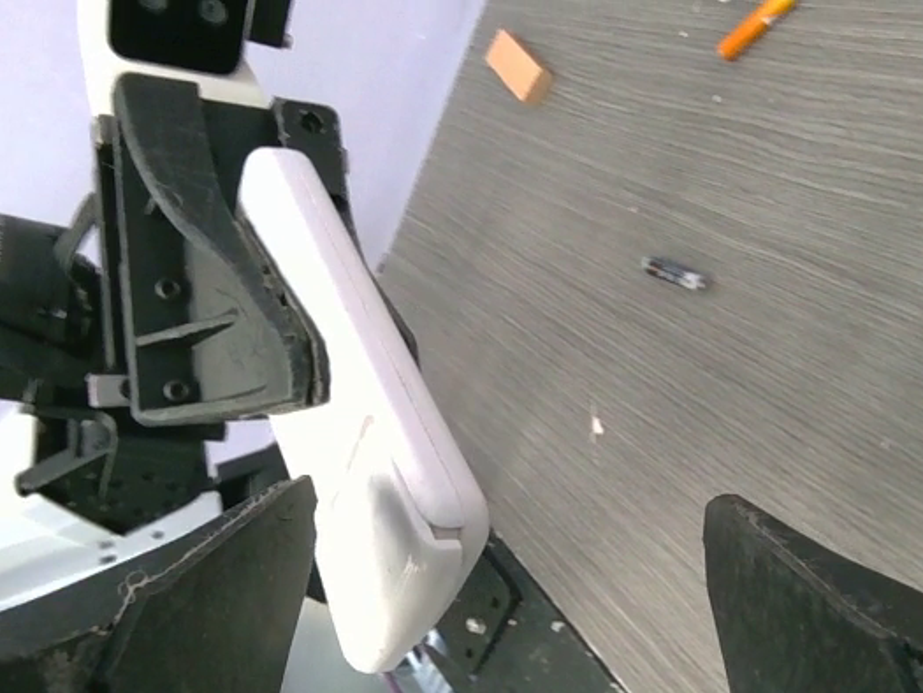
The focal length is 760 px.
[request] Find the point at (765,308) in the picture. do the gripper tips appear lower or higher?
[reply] Lower
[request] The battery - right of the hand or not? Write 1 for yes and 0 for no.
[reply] 1
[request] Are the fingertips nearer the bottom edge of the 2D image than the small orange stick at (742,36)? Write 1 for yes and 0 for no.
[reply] 1
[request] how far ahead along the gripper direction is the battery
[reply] 0.241 meters
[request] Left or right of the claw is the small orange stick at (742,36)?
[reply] Right
